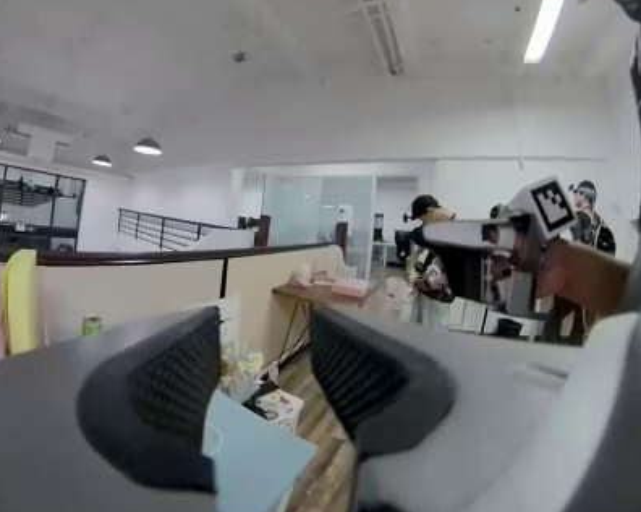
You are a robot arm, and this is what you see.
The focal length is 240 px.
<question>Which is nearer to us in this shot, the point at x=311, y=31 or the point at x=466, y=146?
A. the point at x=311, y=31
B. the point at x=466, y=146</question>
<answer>A.</answer>
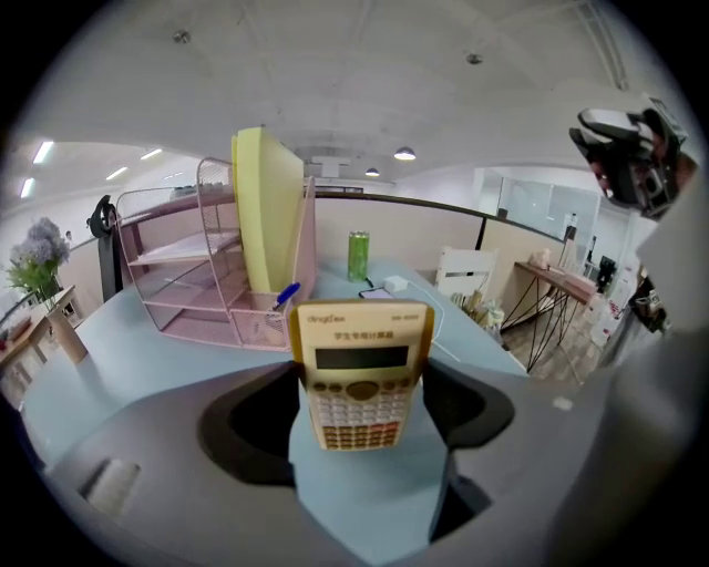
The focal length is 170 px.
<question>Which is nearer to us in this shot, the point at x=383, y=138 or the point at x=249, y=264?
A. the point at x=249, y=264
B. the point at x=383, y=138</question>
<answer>A.</answer>
